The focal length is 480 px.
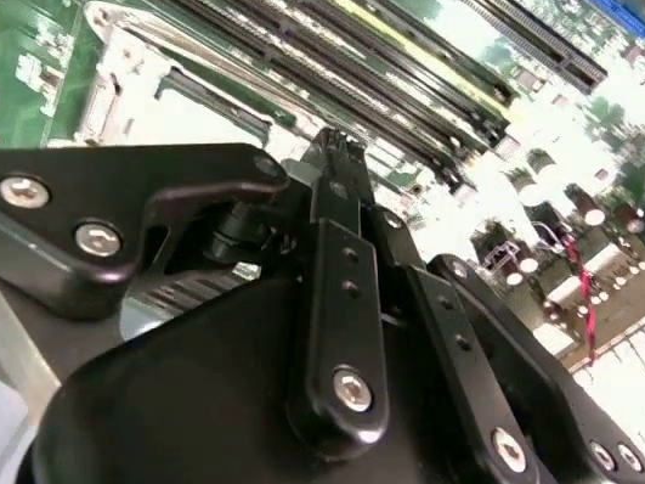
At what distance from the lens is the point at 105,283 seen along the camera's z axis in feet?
0.23

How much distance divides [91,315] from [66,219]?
15mm

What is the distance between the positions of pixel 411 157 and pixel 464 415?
123 mm

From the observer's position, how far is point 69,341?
0.07m

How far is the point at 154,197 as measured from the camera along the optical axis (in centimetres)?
8.8

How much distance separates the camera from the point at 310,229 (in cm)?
10.5

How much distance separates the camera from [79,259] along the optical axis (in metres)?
0.07

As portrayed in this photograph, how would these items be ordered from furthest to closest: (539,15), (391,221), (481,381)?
(539,15)
(391,221)
(481,381)

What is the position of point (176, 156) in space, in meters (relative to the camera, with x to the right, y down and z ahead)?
(-0.031, -0.018, 0.101)

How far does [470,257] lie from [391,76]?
3.38 inches

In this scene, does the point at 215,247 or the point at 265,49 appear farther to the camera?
the point at 265,49

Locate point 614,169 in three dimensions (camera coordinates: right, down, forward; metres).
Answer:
(0.108, -0.027, 0.184)

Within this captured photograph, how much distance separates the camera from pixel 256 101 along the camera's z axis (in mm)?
171

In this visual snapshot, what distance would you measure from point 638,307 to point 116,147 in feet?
0.60

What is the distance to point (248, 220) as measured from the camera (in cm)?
11.3

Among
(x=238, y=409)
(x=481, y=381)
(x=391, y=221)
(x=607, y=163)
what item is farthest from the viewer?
(x=607, y=163)

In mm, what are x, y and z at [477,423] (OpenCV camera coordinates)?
(24, 28, 75)

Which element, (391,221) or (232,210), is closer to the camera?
(232,210)

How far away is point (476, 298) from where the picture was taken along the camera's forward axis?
121 millimetres

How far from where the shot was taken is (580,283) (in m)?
0.20

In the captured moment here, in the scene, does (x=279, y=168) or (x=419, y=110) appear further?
(x=419, y=110)

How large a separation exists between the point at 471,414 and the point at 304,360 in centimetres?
2.8
